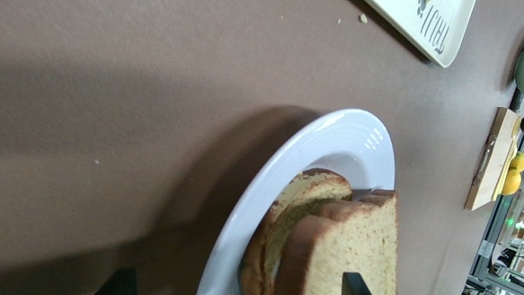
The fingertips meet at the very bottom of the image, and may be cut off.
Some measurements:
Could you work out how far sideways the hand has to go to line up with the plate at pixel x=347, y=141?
Roughly 66 millimeters right.
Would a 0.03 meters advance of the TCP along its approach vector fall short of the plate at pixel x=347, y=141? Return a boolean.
true
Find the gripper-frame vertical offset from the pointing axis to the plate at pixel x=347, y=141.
Go 68 millimeters up.
